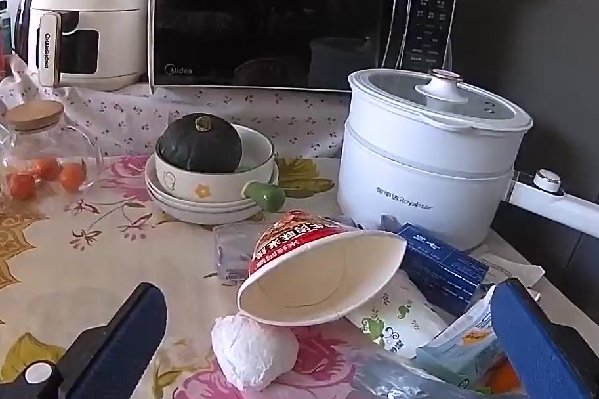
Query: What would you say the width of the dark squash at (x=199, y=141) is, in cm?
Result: Something like 10.0 centimeters.
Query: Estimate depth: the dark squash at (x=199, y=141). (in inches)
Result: Its depth is about 17.9 inches.
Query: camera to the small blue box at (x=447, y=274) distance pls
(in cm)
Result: 37.4 centimeters.
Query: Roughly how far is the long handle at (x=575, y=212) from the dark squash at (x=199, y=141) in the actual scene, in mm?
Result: 462 millimeters
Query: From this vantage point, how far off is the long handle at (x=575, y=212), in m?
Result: 0.430 meters from the camera.
